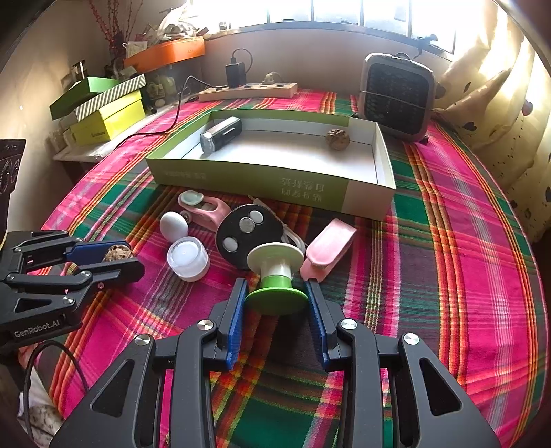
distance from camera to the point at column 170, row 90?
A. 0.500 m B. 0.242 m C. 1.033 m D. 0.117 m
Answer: A
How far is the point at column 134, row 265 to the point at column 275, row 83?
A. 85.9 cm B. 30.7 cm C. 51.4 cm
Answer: C
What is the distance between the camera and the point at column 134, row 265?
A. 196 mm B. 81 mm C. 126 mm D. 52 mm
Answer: C
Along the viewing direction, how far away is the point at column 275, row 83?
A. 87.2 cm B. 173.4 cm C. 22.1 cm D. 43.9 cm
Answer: D
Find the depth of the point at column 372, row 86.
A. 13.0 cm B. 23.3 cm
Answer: B
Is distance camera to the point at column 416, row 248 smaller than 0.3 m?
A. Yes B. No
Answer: A
